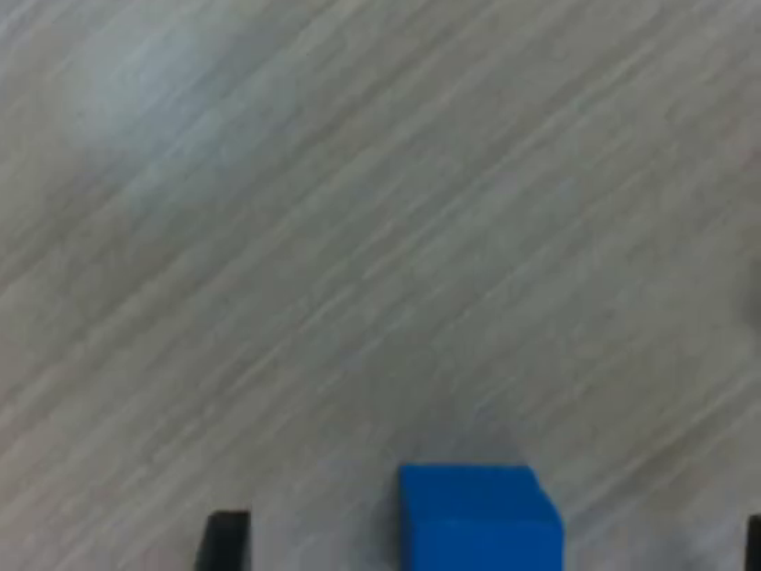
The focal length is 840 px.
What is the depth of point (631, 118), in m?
0.16
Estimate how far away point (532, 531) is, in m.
0.14
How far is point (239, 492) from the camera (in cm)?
16.8
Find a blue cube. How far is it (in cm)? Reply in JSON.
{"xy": [473, 519], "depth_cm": 14.2}
